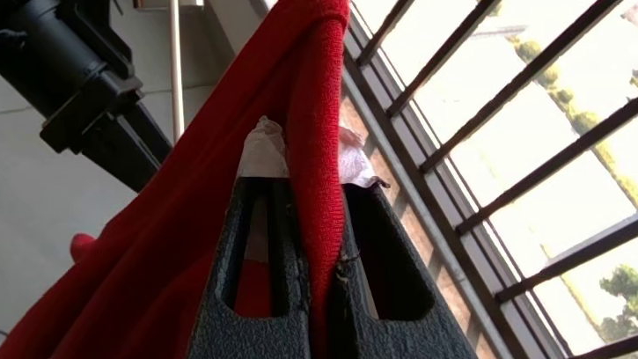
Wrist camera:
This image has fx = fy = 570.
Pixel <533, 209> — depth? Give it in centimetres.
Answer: ~94.7cm
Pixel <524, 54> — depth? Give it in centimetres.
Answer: ~90.4cm
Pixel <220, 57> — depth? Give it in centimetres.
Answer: ~146.9cm
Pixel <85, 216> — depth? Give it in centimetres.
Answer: ~111.0cm
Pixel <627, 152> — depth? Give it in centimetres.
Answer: ~81.0cm
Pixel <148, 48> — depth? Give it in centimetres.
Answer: ~140.0cm
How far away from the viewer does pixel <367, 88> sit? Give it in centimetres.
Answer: ~114.4cm
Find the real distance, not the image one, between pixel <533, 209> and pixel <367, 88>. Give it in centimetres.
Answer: ~38.7cm
